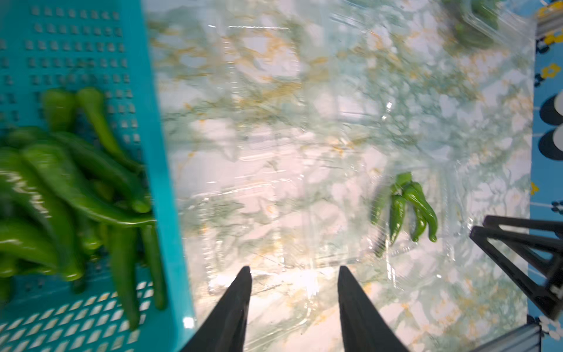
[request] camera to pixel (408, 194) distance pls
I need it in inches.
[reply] Somewhere near 13.1 inches.
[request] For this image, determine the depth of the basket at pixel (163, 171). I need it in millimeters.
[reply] It's about 139 millimeters away.
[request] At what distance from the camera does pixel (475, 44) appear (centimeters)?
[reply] Roughly 40.6 centimeters.
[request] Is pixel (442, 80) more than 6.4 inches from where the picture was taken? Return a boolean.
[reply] true
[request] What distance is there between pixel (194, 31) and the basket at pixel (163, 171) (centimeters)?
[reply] approx 18.7 centimeters
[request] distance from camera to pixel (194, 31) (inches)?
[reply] 9.4 inches from the camera.
